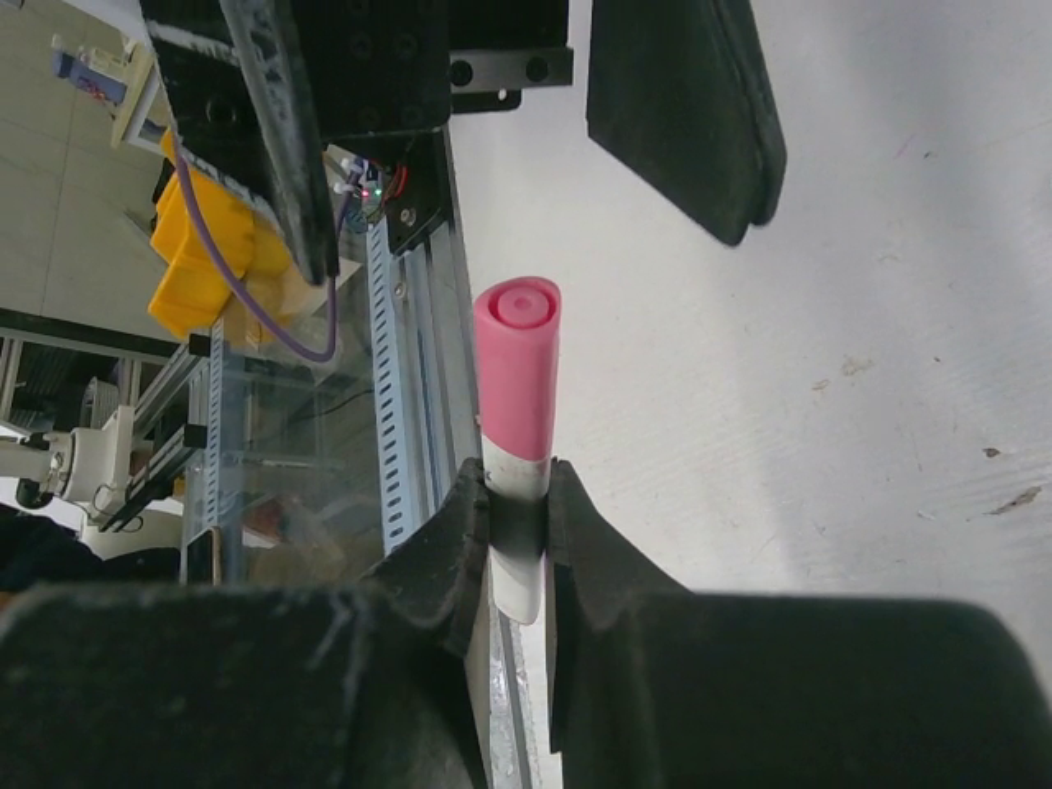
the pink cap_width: 11 millimeters
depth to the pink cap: 84 millimeters
